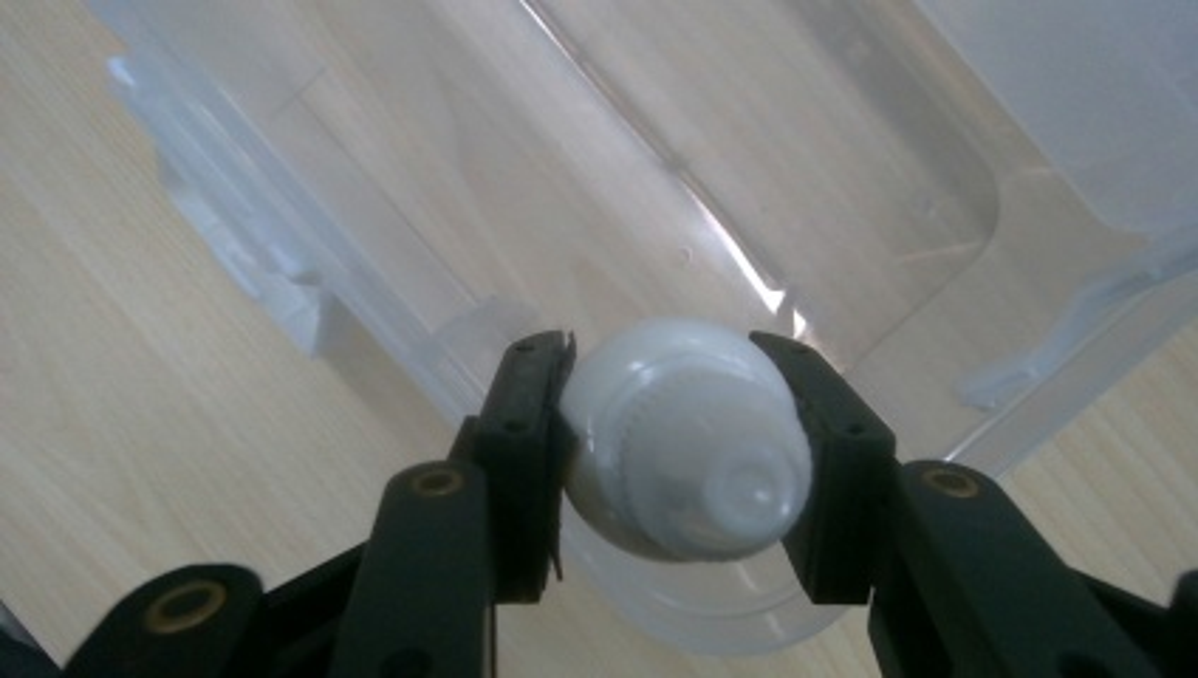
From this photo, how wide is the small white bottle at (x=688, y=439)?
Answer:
2.9 centimetres.
